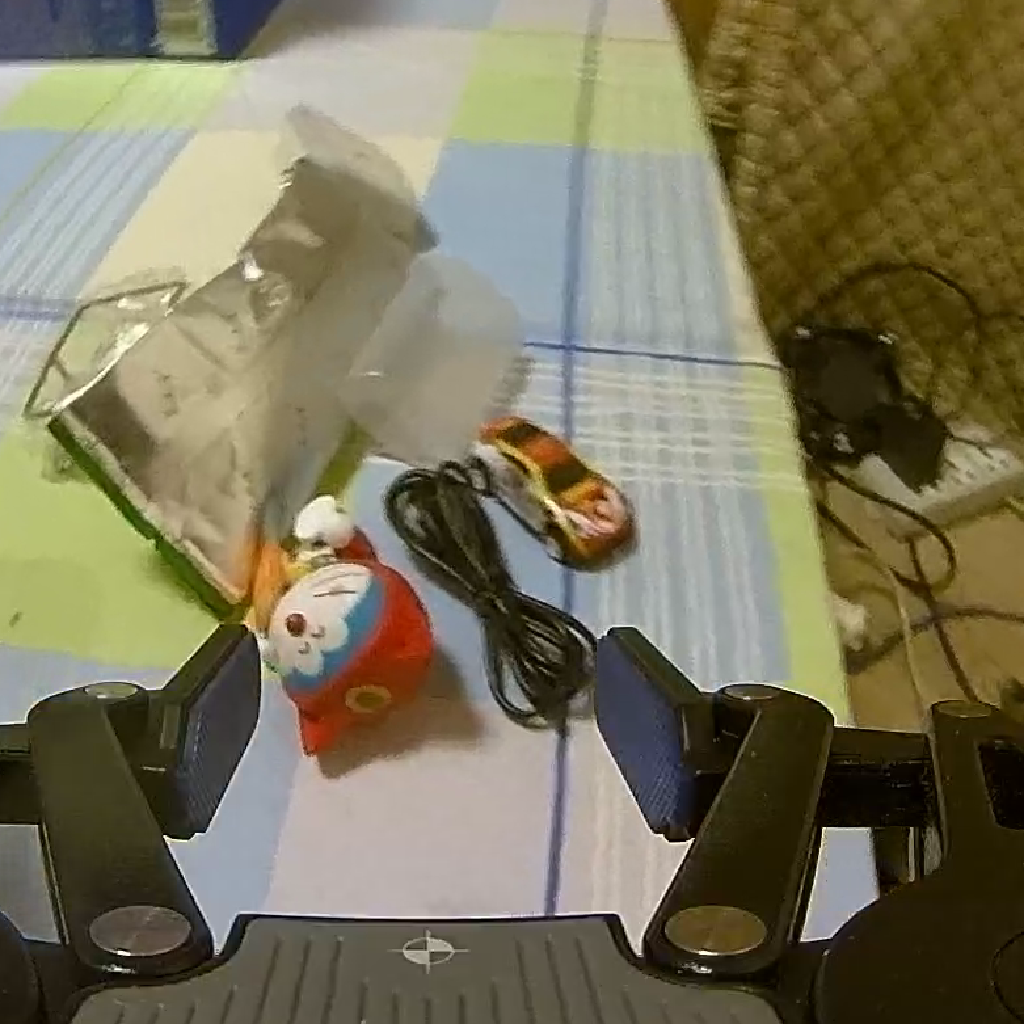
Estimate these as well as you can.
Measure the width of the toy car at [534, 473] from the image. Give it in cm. 3.0
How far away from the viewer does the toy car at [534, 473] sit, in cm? 33.3
